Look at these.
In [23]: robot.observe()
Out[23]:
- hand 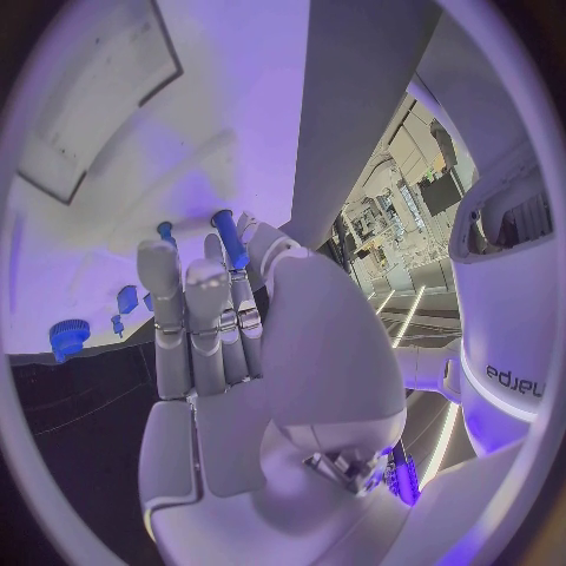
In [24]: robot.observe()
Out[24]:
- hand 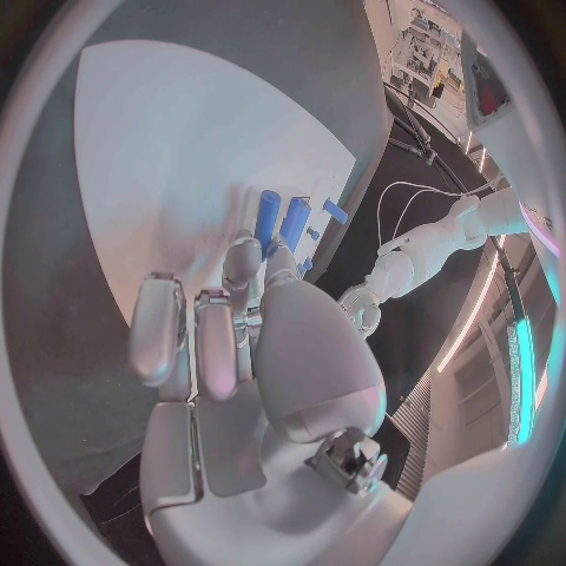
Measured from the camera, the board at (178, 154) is 6.5cm away.
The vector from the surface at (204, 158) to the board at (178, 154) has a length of 1.7cm.
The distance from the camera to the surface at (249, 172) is 11.1cm.
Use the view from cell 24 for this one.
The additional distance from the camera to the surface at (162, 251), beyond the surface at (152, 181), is 2.5cm.
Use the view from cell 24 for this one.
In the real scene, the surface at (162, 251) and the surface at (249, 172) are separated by 7.8cm, point to point.
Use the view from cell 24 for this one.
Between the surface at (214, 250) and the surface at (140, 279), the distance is 6.1cm.
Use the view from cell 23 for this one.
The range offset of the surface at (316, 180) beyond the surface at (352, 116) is 7.6cm.
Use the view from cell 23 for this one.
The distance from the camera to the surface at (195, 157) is 7.7cm.
